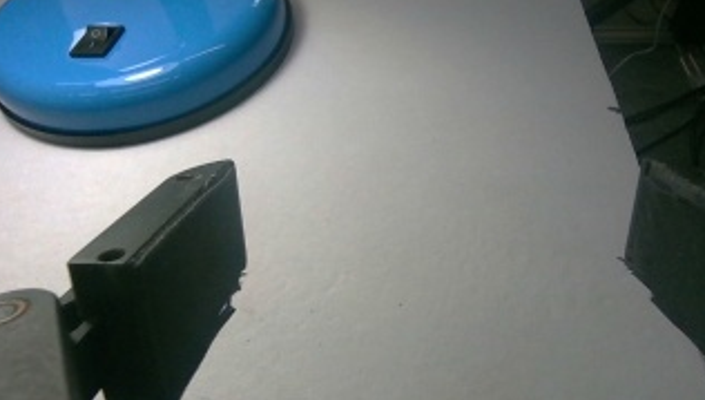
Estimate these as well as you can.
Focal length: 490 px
<question>How far off is the small black switch located at column 97, row 39 from whoever took this picture?</question>
<answer>21.5 centimetres</answer>
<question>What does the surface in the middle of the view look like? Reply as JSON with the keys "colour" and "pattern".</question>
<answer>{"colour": "white or pale grey", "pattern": "plain"}</answer>
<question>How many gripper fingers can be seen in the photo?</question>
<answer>Two gripper fingers</answer>
<question>Work out which of pixel column 480, row 291 and pixel column 668, row 54 is closer to the camera.</question>
<answer>pixel column 480, row 291</answer>
<question>Compute the depth of pixel column 21, row 128 in camera coordinates.</question>
<answer>22.6 centimetres</answer>
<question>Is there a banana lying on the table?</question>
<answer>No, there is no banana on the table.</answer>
<question>what is distance of pixel column 400, row 289 to the camera</question>
<answer>15.5 centimetres</answer>
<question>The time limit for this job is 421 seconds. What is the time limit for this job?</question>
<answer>The time limit for this job is 421 seconds.</answer>
